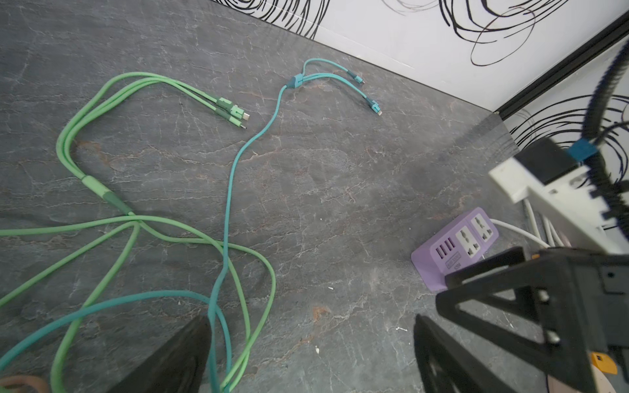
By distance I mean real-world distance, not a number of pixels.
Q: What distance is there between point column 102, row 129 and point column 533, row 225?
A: About 69.3 centimeters
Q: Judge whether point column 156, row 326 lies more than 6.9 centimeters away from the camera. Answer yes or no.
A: Yes
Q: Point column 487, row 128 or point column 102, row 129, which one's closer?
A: Point column 102, row 129
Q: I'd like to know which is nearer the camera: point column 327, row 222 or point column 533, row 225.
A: Point column 327, row 222
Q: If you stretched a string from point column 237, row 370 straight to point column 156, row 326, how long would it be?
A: About 7.0 centimeters
